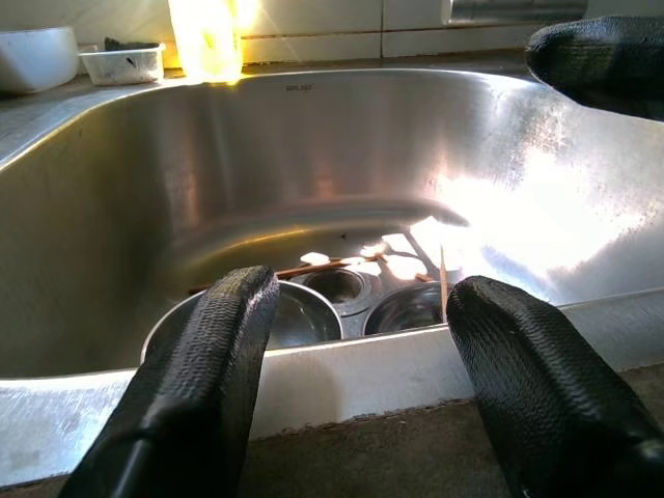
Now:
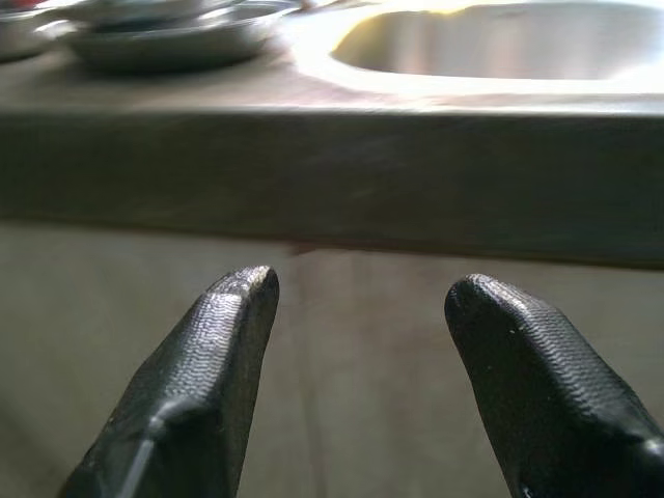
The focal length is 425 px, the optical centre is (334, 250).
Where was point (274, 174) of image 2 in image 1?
out of view
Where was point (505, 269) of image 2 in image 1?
out of view
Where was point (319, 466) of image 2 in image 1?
out of view
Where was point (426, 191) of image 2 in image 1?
out of view
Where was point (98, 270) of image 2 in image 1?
out of view
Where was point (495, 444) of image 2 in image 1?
on the gripper
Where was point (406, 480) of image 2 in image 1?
out of view
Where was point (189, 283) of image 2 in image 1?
out of view
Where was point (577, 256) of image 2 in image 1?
out of view
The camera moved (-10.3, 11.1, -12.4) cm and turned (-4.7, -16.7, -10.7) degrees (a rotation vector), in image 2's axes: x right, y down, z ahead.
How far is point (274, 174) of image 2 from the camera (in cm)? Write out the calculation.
In image 1: out of view, so can't triangulate
Depth ≈ 22.7 cm
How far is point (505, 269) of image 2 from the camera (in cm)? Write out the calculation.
In image 1: out of view, so can't triangulate
Depth ≈ 26.0 cm
